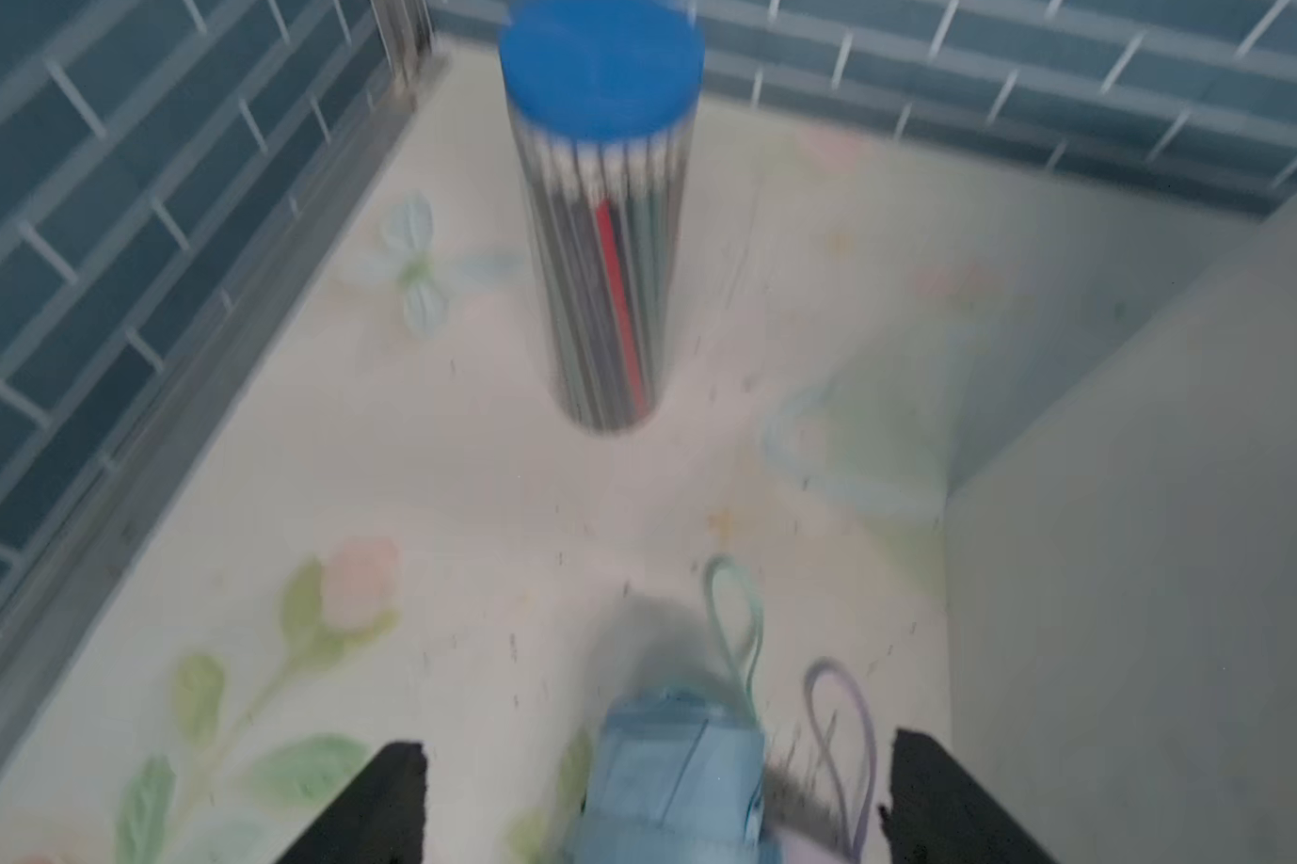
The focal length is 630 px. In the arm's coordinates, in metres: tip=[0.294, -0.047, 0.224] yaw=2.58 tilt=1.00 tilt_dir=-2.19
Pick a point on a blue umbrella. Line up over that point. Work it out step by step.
Blue umbrella: pixel (672, 798)
Where the gripper would land: (614, 769)
Gap right in the picture: about 0.020 m
Gap up in the picture: about -0.009 m
Picture right, in the arm's axes = (cos(yaw), sin(yaw)) = (cos(2.58), sin(2.58)) = (-0.846, 0.533)
Picture up, in the arm's axes = (-sin(yaw), cos(yaw)) = (-0.533, -0.846)
Move = gap right * picture right + gap up * picture up = 0.020 * (-0.846, 0.533) + (-0.009) * (-0.533, -0.846) = (-0.012, 0.018) m
New position = tip + move = (0.294, -0.047) + (-0.012, 0.018) = (0.282, -0.029) m
Length of the move = sqrt((-0.012)^2 + 0.018^2) = 0.022 m
Lined up before the move (within 0.02 m)? 0.022 >= 0.02, so no
